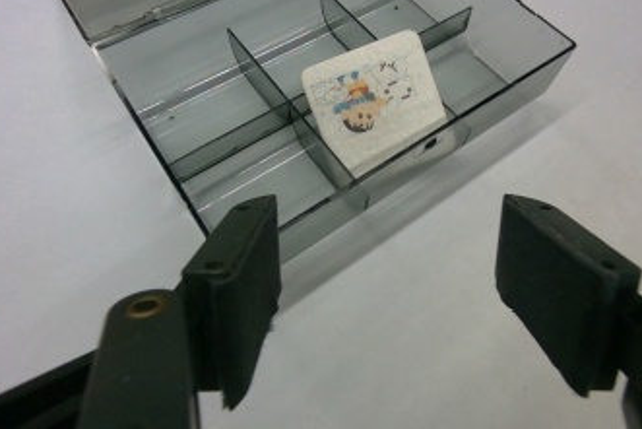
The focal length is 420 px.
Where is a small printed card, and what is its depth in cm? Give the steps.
Position in the image: (371, 88)
Edge pixels: (318, 127), (432, 83)
Size in pixels = sqrt((432 - 318)^2 + (127 - 83)^2) = 122 px
Physical size ≈ 5.6 cm
Depth = focal length * physical size / size in pixels = 420 * 5.6 / 122 = 19.3 cm
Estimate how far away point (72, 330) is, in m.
0.17
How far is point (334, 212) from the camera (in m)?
0.17
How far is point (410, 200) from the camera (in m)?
0.20
